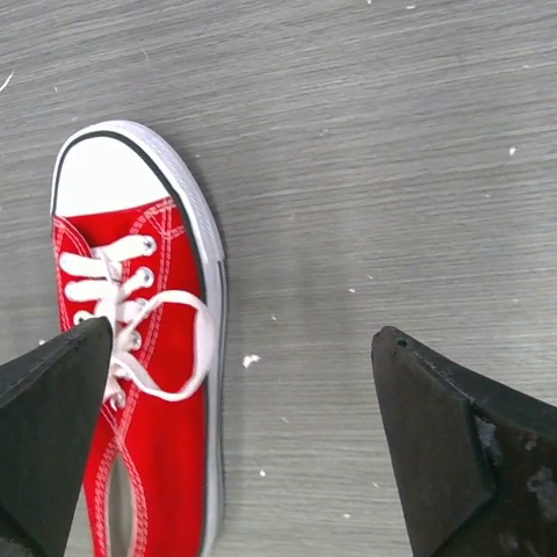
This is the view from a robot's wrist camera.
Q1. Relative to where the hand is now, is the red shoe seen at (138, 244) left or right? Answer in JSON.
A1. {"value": "left"}

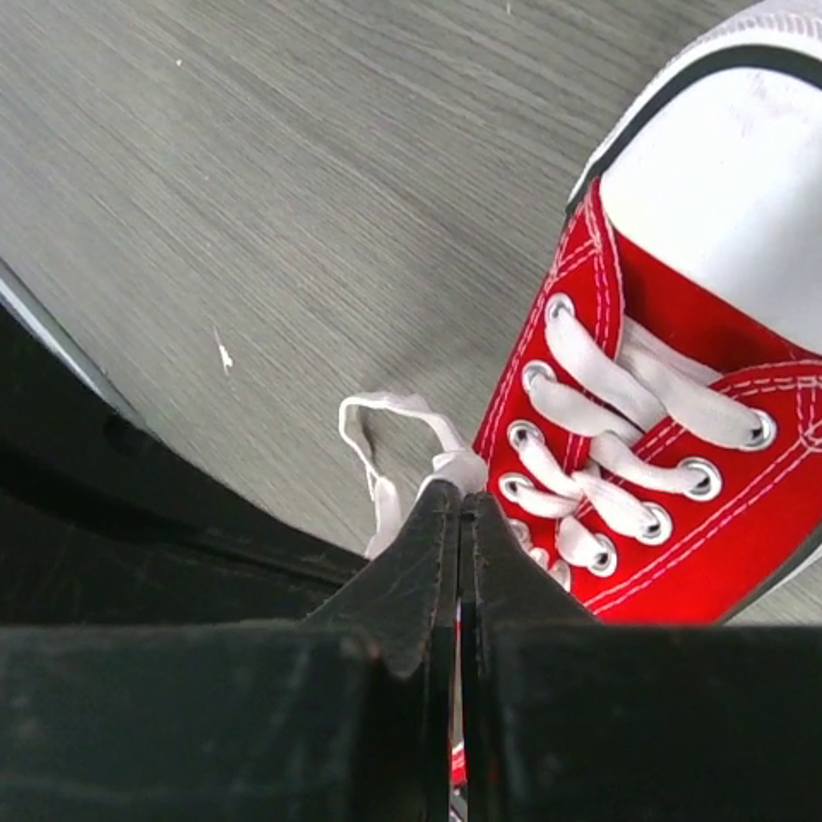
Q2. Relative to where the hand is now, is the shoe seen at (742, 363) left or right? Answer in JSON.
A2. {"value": "right"}

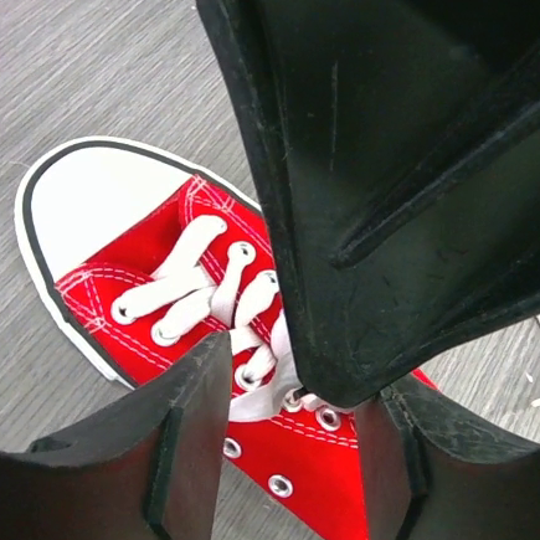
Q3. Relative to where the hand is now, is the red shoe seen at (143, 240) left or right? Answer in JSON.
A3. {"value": "left"}

